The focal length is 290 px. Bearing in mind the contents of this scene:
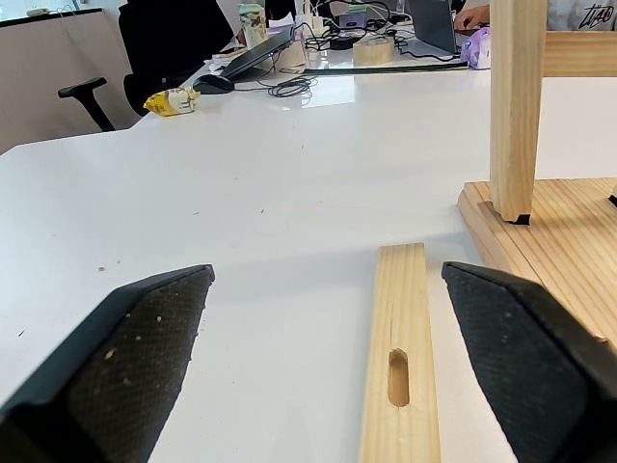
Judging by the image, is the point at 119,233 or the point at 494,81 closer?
the point at 494,81

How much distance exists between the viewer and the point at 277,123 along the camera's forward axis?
1.658 ft

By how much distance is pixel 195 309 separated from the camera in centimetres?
8.6

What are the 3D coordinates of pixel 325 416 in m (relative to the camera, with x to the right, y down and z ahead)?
(0.004, 0.087, 0.155)

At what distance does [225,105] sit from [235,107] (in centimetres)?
3.6

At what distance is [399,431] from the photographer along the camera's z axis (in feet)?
0.444

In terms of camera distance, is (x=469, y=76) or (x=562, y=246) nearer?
(x=562, y=246)

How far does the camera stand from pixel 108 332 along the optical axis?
5.5 centimetres

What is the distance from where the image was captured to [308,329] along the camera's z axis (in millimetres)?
195

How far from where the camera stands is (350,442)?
145 millimetres

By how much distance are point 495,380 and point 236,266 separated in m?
0.211

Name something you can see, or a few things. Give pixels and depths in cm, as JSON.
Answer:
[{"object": "upright leg", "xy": [516, 96], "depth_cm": 18.2}]

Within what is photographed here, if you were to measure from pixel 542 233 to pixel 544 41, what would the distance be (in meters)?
0.123

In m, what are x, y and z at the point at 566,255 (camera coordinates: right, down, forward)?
(0.167, 0.002, 0.197)

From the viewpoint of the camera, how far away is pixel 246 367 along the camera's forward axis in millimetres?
179

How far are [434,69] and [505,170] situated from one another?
0.598 meters

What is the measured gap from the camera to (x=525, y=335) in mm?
59

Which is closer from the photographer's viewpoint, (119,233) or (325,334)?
(325,334)
